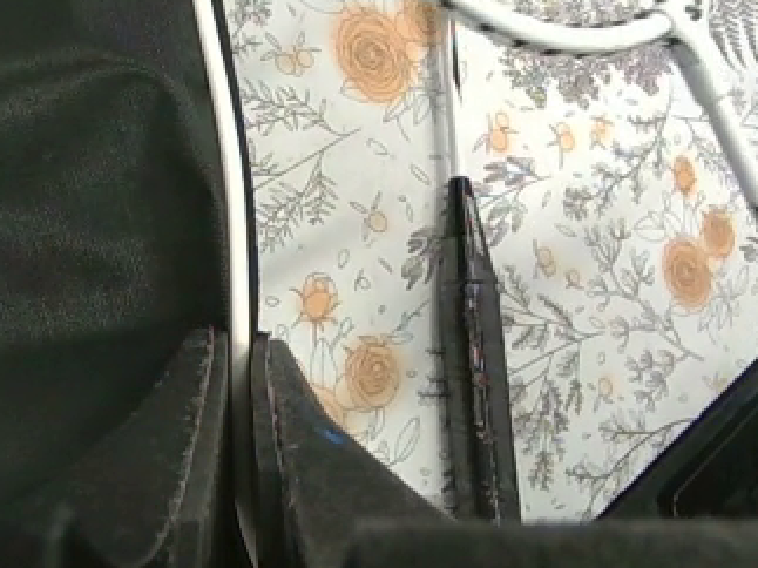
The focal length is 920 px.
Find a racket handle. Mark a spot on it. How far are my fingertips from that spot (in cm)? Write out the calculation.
Where the fingertips would meet: at (240, 357), depth ≈ 14.9 cm
Racket handle: at (479, 414), depth ≈ 37.1 cm
Ahead = object depth - fingertip depth = 37.1 - 14.9 = 22.2 cm
Right of the fingertips ≈ 9.4 cm
Down from the fingertips ≈ 5.0 cm
Distance = sqrt(ahead^2 + right^2 + down^2) = sqrt(22.2^2 + 9.4^2 + 5.0^2) = 24.6 cm
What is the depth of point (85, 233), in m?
0.161
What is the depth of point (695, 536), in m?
0.034
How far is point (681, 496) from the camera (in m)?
0.447
